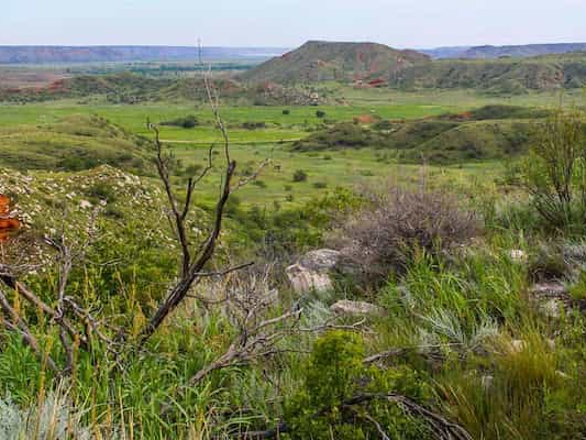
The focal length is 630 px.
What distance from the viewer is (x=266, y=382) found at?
11.5ft

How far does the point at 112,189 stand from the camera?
2026 centimetres

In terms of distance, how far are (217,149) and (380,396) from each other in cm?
5647

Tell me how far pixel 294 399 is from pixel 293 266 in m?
4.15

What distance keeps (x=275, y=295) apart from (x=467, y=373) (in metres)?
2.23

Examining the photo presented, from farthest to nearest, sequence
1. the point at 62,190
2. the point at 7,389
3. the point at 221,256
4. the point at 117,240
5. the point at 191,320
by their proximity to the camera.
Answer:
the point at 62,190
the point at 221,256
the point at 117,240
the point at 191,320
the point at 7,389

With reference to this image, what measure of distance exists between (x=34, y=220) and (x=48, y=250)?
5.08ft

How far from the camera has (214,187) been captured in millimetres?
38427

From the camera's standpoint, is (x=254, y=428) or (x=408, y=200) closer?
(x=254, y=428)

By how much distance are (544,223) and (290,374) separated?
12.4ft

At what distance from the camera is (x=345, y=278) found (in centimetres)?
629

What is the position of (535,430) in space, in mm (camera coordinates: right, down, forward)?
(1076, 933, 2786)

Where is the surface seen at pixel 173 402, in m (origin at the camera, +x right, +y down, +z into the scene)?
(-0.60, 0.90, 3.14)

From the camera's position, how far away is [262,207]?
31101 millimetres

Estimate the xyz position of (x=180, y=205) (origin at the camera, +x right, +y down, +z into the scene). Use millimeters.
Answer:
(-4196, -556, 23597)

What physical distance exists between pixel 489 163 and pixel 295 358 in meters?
48.0

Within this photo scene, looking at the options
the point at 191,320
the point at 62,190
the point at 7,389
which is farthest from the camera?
the point at 62,190

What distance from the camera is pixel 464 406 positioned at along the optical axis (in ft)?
9.93

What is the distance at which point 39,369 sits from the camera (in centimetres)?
328

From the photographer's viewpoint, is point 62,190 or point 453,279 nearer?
point 453,279

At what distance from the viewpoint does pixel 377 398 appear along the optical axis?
3.01 metres

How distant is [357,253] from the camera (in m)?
6.04

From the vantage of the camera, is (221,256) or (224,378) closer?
(224,378)
